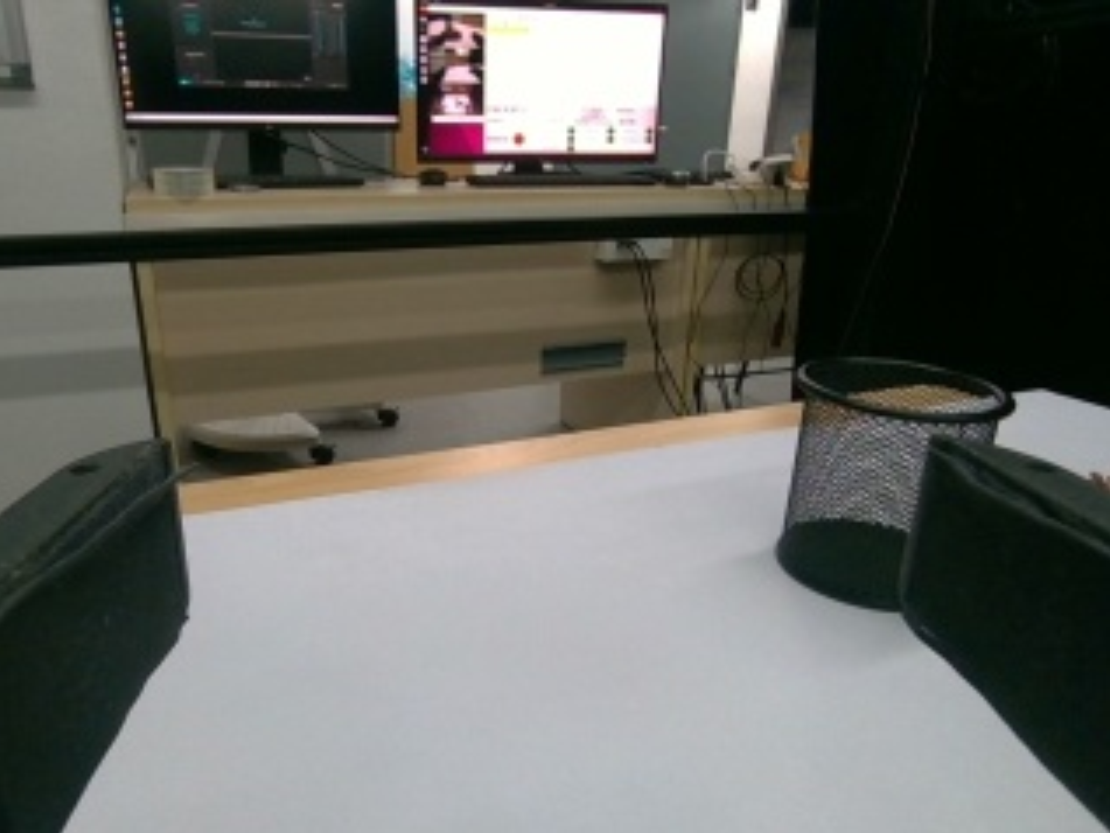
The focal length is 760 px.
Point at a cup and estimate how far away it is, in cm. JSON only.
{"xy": [887, 474], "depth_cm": 33.1}
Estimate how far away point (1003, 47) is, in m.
1.16
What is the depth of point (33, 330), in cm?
126.6
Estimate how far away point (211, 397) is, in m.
1.45
